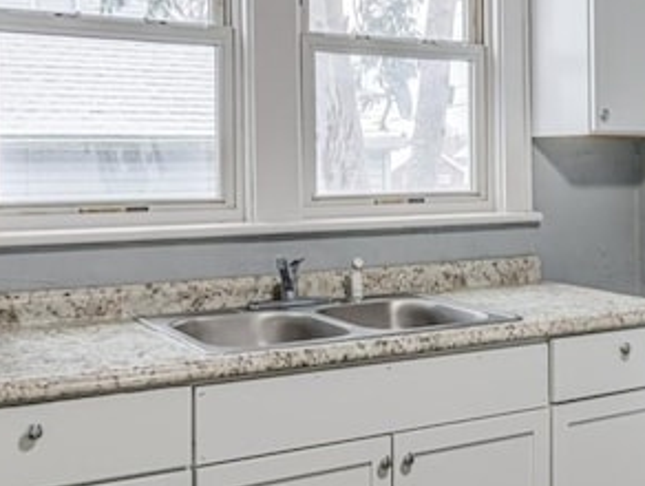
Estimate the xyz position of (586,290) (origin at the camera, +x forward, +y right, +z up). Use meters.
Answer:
(2.95, 0.83, -0.15)

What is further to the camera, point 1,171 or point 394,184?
point 394,184

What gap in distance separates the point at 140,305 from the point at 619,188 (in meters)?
1.76

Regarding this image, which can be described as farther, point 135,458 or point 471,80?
point 471,80

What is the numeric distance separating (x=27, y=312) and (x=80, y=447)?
2.08 ft

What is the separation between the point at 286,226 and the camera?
2.76 metres

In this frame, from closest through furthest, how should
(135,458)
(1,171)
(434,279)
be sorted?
1. (135,458)
2. (1,171)
3. (434,279)

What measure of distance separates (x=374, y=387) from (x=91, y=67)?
45.0 inches

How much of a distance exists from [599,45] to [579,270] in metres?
0.82

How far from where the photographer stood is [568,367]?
2.45 metres

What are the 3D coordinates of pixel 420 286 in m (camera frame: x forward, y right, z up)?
(2.95, 0.31, -0.13)

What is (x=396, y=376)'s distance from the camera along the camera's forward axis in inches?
87.3

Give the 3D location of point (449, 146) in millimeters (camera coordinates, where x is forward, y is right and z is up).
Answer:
(3108, 418, 316)

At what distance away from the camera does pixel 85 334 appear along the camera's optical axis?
232cm

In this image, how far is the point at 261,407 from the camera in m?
2.08

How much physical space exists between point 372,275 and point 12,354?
3.70 ft

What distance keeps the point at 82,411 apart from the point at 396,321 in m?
1.12

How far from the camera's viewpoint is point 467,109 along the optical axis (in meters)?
3.13

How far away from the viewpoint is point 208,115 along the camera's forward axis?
2.73 metres

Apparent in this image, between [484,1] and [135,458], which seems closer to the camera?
[135,458]

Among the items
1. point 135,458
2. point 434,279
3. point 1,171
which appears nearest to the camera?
point 135,458

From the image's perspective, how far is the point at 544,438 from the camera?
2435 mm

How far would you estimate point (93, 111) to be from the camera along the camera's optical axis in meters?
2.59
